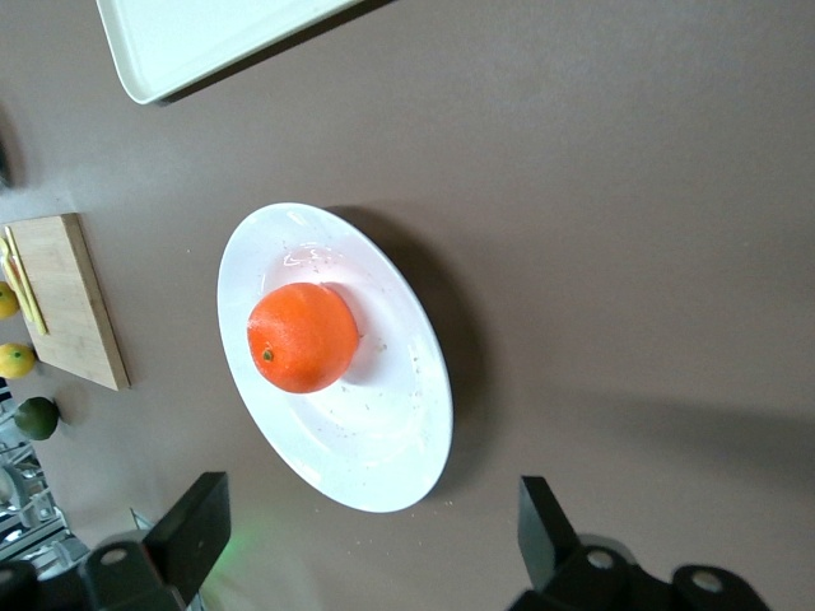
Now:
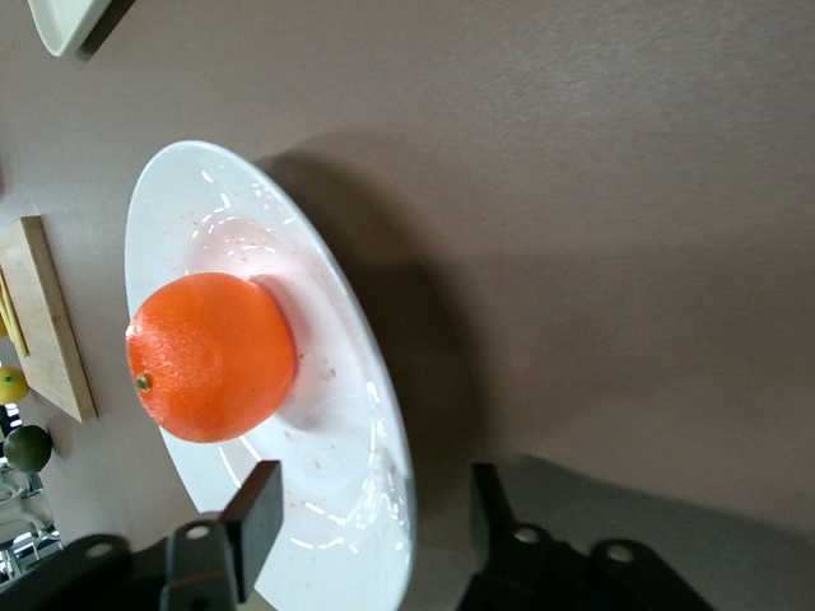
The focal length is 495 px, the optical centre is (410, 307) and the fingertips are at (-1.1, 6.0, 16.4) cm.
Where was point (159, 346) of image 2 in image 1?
[284, 333]
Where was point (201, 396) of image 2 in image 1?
[311, 363]
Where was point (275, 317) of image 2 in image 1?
[345, 311]
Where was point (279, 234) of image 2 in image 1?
[349, 258]
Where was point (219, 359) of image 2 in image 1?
[321, 340]
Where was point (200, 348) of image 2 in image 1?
[310, 333]
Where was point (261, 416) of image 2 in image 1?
[339, 375]
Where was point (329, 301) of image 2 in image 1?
[385, 301]
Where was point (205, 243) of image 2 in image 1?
[287, 260]
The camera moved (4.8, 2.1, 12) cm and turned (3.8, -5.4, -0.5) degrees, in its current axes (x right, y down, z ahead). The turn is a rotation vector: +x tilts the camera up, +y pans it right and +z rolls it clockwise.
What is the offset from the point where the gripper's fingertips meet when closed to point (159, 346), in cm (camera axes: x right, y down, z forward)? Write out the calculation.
Same point in image 1: (284, 333)
Lens distortion: small
Corrected for the turn = (284, 333) rotated by (-3.8, 5.4, 0.5) degrees = (332, 364)
Disparity in x = 332 - 159 = 173 px
Pixels from centre = 332 - 410 = -78 px
Depth = (focal length * move right - pixels from centre * move ahead) / disparity = (495 * 4.8 - (-78) * 12) / 173 = (2376 - (-936)) / 173 = 3312 / 173 = 19.1 cm
Right of the camera = (x - centre x) * depth / focal length = (159 - 410) * 19.1 / 495 = -9.7 cm
Down from the camera = (y - centre y) * depth / focal length = (346 - 307) * 19.1 / 495 = 1.5 cm
From the fingertips = (right, down, depth) - fingertips = (-9.7, 1.5, 19.1) - (-1.1, 6.0, 16.4) = (-8.6, -4.5, 2.7) cm
Would closing now pinch that exact spot? no
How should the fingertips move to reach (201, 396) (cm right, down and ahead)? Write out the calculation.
Same point in image 1: (311, 363)
Lens distortion: small
Corrected for the turn = (311, 363) rotated by (-3.8, 5.4, 0.5) degrees = (357, 395)
Disparity in x = 357 - 201 = 156 px
Pixels from centre = 357 - 410 = -53 px
Depth = (focal length * move right - pixels from centre * move ahead) / disparity = (495 * 4.8 - (-53) * 12) / 156 = (2376 - (-636)) / 156 = 3012 / 156 = 19.3 cm
Right of the camera = (x - centre x) * depth / focal length = (201 - 410) * 19.3 / 495 = -8.1 cm
Down from the camera = (y - centre y) * depth / focal length = (396 - 307) * 19.3 / 495 = 3.5 cm
From the fingertips = (right, down, depth) - fingertips = (-8.1, 3.5, 19.3) - (-1.1, 6.0, 16.4) = (-7.0, -2.5, 2.9) cm
Would closing now pinch that exact spot? no
